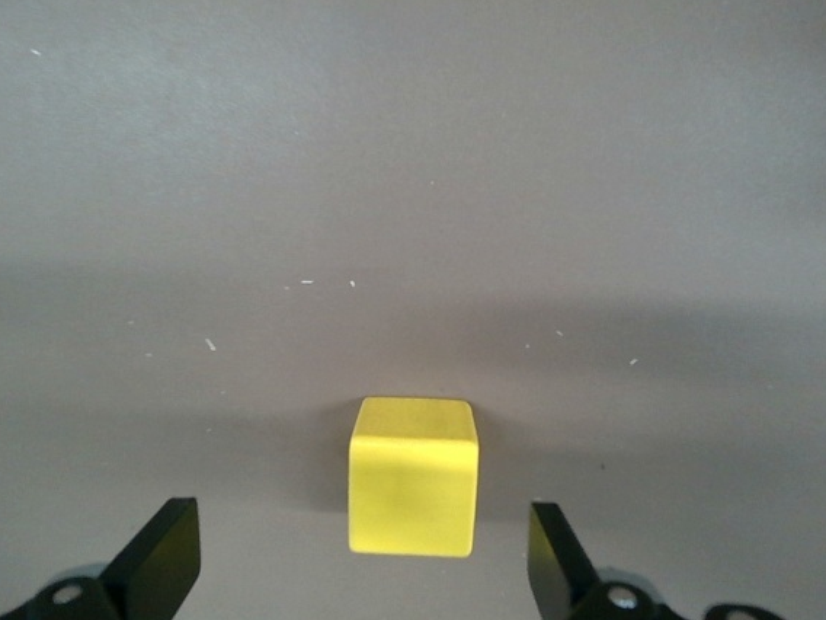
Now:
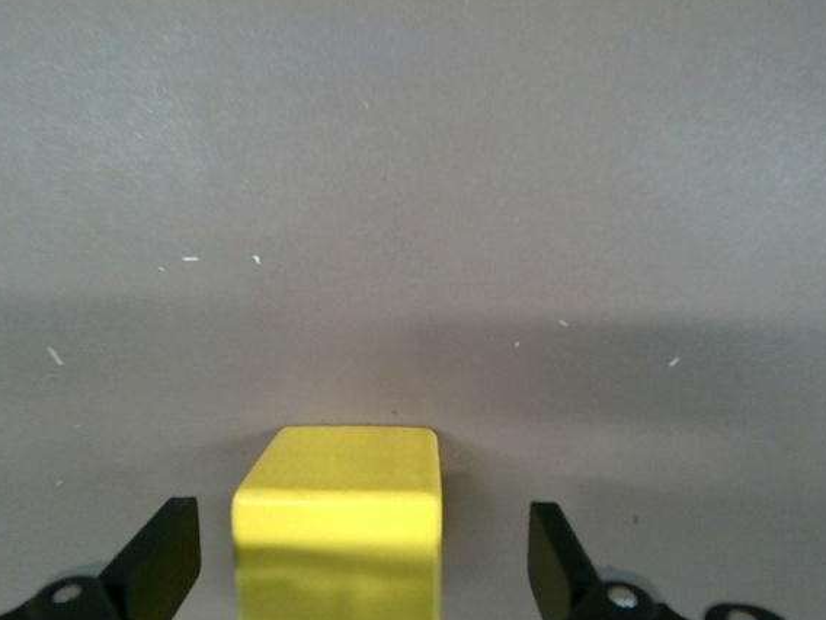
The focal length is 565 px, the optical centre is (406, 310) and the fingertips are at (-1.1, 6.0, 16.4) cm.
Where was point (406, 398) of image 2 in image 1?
[450, 376]
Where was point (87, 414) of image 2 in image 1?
[230, 384]
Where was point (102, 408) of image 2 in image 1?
[241, 380]
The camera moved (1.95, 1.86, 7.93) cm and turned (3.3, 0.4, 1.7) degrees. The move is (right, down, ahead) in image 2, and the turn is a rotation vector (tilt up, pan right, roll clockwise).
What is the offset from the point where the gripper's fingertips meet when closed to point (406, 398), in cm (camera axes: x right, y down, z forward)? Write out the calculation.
Match in image 1: (450, 376)
Lens distortion: small
Corrected for the turn = (450, 376) rotated by (-3.3, -0.4, -1.7) degrees = (449, 408)
Disparity in x = 449 − 406 = 43 px
Pixels from centre = 449 − 406 = 43 px
Depth = (focal length × move right − pixels from centre × move ahead) / disparity = (565 × 1.95 − 43 × 7.93) / 43 = (1101.75 − 340.99) / 43 = 760.76 / 43 = 17.7 cm
Right of the camera = (x − centre x) × depth / focal length = (406 − 406) × 17.7 / 565 = 0.0 cm
Down from the camera = (y − centre y) × depth / focal length = (398 − 310) × 17.7 / 565 = 2.8 cm
From the fingertips = (right, down, depth) − fingertips = (0.0, 2.8, 17.7) − (-1.1, 6.0, 16.4) = (1.1, -3.2, 1.3) cm
Between the fingers? no
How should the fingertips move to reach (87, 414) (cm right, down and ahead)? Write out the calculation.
Match in image 1: (230, 384)
Lens distortion: small
Corrected for the turn = (230, 384) rotated by (-3.3, -0.4, -1.7) degrees = (227, 423)
Disparity in x = 227 − 87 = 140 px
Pixels from centre = 227 − 406 = -179 px
Depth = (focal length × move right − pixels from centre × move ahead) / disparity = (565 × 1.95 − (-179) × 7.93) / 140 = (1101.75 − (-1419.47)) / 140 = 2521.22 / 140 = 18.0 cm
Right of the camera = (x − centre x) × depth / focal length = (87 − 406) × 18.0 / 565 = -10.2 cm
Down from the camera = (y − centre y) × depth / focal length = (414 − 310) × 18.0 / 565 = 3.3 cm
From the fingertips = (right, down, depth) − fingertips = (-10.2, 3.3, 18.0) − (-1.1, 6.0, 16.4) = (-9.1, -2.7, 1.6) cm
Between the fingers? no
